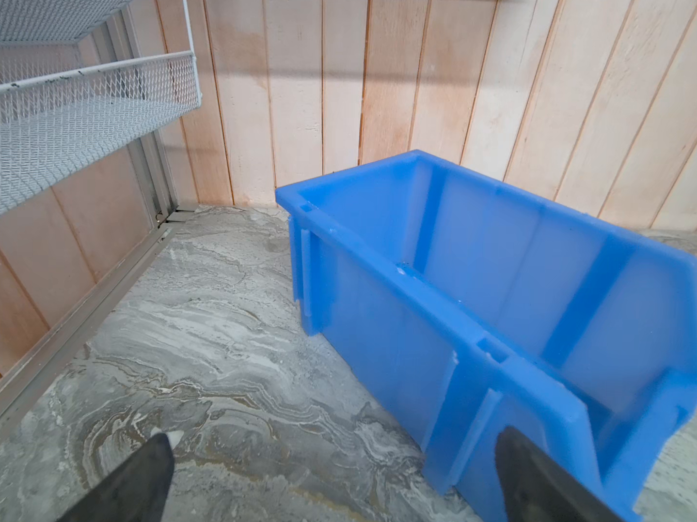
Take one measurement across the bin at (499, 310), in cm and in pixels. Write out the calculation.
True size ≈ 18.4 cm
Edges: (425, 461), (528, 192)
Size in the image = √((528 - 425)² + (461 - 192)²) = 288 px
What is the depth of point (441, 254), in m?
0.313
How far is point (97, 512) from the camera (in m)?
0.065
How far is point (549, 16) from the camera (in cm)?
35.8
